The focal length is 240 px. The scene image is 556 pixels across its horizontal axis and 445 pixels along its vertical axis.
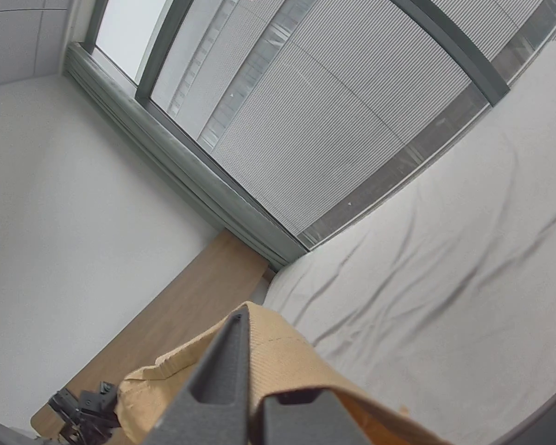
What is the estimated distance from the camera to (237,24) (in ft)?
3.468

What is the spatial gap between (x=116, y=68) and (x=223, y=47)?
1088 mm

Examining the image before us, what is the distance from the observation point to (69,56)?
4.023ft

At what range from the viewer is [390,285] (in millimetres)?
693

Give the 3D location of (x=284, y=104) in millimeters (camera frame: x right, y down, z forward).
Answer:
(44, -652, 1240)

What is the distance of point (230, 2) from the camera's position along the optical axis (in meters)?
0.991

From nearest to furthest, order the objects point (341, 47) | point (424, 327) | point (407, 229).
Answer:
point (424, 327), point (407, 229), point (341, 47)

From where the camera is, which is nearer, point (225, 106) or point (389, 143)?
point (389, 143)

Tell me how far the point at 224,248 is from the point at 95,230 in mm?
784

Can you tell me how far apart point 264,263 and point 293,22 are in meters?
1.474

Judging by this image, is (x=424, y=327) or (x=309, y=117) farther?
(x=309, y=117)

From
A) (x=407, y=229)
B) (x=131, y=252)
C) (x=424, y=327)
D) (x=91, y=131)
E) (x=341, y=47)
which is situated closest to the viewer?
(x=424, y=327)

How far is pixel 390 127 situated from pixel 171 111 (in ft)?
4.743

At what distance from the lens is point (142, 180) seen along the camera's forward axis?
1431mm

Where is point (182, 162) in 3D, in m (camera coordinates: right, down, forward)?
(-0.608, -0.370, 1.413)

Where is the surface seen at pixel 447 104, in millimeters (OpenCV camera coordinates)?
(857, -540, 961)

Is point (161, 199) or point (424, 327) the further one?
point (161, 199)

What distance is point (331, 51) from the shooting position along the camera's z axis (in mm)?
1012

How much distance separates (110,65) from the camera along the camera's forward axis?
1.417 meters

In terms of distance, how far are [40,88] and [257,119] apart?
1.821 m

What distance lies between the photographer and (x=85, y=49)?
4.225 ft

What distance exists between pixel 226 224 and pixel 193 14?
1383 millimetres

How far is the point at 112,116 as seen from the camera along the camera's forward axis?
1398 mm
